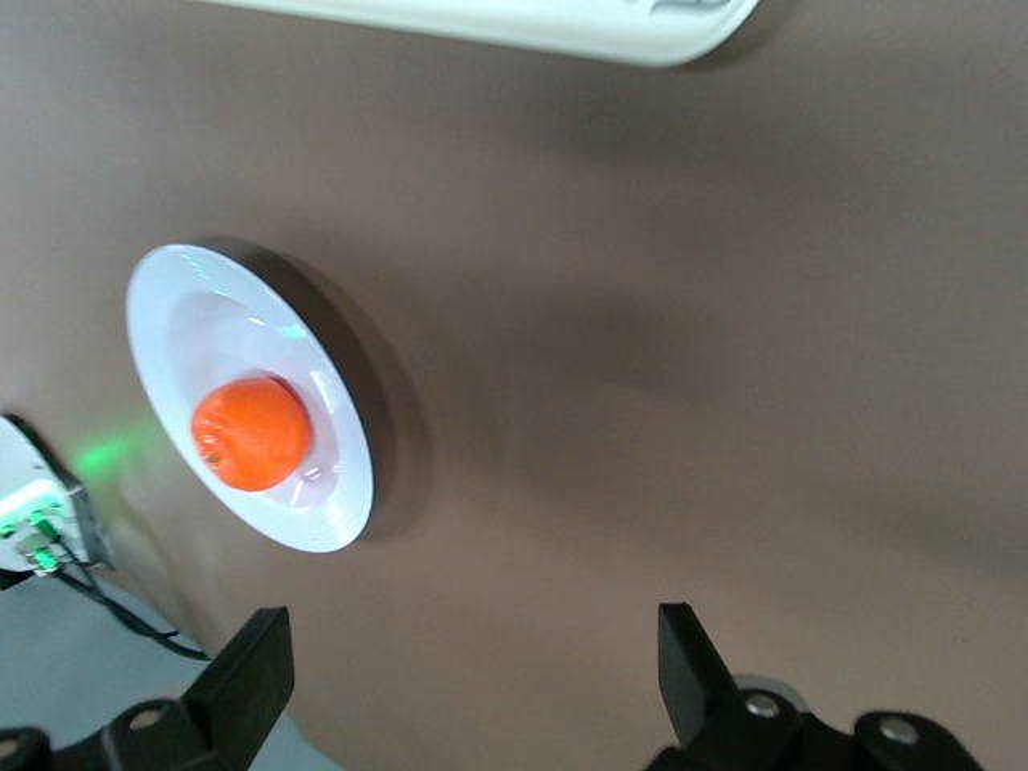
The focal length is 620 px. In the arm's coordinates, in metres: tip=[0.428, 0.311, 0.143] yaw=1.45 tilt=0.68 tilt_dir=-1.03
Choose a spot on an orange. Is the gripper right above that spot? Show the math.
Orange: pixel (251, 426)
Going straight down, the gripper lands at: (666, 384)
Offset right in the image ≈ -0.238 m
Offset up in the image ≈ -0.072 m
Image right, in the arm's axes = (cos(yaw), sin(yaw)) = (cos(1.45), sin(1.45)) = (0.121, 0.993)
Image up, in the arm's axes = (-sin(yaw), cos(yaw)) = (-0.993, 0.121)
Move = offset right * image right + offset up * image up = -0.238 * (0.121, 0.993) + (-0.072) * (-0.993, 0.121) = (0.043, -0.245) m
Target = tip + move = (0.428, 0.311) + (0.043, -0.245) = (0.471, 0.066) m
Length of the move = sqrt(0.043^2 + (-0.245)^2) = 0.249 m
Lined up (within 0.02 m)? 0.249 >= 0.02, so no
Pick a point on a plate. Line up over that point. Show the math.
Plate: pixel (209, 325)
Going straight down, the gripper lands at: (666, 384)
Offset right in the image ≈ -0.305 m
Offset up in the image ≈ -0.030 m (as if seen from straight overhead; perspective puts the point's pixel above the landing spot)
Image right, in the arm's axes = (cos(yaw), sin(yaw)) = (cos(1.45), sin(1.45)) = (0.121, 0.993)
Image up, in the arm's axes = (-sin(yaw), cos(yaw)) = (-0.993, 0.121)
Move = offset right * image right + offset up * image up = -0.305 * (0.121, 0.993) + (-0.030) * (-0.993, 0.121) = (-0.007, -0.306) m
Target = tip + move = (0.428, 0.311) + (-0.007, -0.306) = (0.421, 0.005) m
Length of the move = sqrt((-0.007)^2 + (-0.306)^2) = 0.306 m
Lined up already (within 0.02 m)? 0.306 >= 0.02, so no
